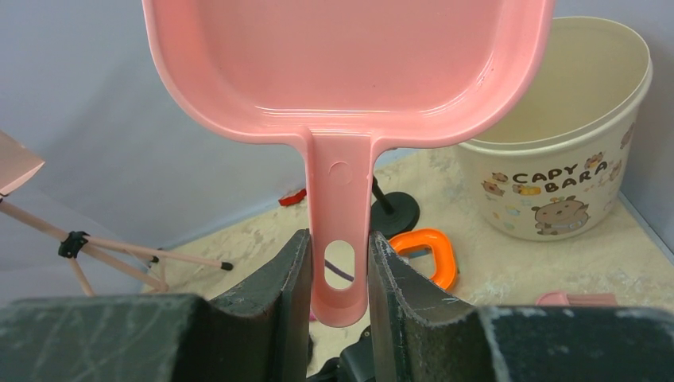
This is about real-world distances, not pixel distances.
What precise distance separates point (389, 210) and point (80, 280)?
2.141 feet

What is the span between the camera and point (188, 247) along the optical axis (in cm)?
98.3

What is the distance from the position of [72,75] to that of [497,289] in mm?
864

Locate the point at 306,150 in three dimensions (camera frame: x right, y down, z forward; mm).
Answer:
(-14, -17, 130)

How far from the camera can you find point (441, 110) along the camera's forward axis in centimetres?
14.7

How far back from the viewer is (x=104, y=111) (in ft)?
2.378

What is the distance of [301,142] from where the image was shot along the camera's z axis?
129mm

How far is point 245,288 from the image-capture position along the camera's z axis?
8.5 centimetres

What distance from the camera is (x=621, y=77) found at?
40.9 centimetres

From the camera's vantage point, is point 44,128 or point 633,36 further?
point 44,128

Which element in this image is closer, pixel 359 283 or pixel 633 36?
pixel 359 283

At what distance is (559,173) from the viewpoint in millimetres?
393

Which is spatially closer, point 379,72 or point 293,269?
point 293,269

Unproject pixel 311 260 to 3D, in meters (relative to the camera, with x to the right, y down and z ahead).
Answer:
(-0.012, 0.024, 0.129)

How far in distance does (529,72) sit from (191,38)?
128 millimetres

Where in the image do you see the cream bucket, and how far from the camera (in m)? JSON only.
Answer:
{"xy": [555, 183], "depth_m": 0.406}

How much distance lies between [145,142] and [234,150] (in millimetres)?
200

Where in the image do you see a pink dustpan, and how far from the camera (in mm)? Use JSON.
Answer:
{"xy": [342, 63], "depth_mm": 146}

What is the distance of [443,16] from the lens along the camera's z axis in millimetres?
137
